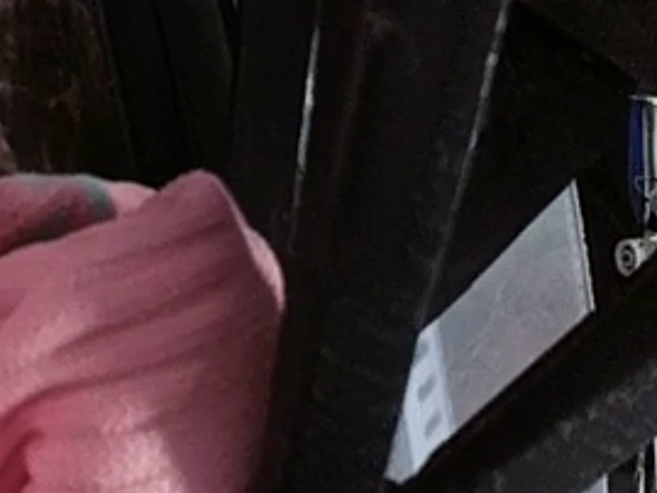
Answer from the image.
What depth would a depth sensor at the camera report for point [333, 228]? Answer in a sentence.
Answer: Point [333, 228] sits about 6.5 cm away.
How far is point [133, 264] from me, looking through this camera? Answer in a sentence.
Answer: The depth is 7.9 cm.
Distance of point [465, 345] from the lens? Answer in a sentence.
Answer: The depth is 27.5 cm.
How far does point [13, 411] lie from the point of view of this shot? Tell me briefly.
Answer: Depth: 7.2 cm.
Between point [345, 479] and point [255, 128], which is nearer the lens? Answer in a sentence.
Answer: Point [345, 479] is closer.
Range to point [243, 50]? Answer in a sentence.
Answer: The camera is 11.5 cm from point [243, 50].
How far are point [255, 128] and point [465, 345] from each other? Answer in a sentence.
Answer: My estimate is 17.5 cm.
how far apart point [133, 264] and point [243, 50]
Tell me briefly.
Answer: Straight line: 4.6 cm.
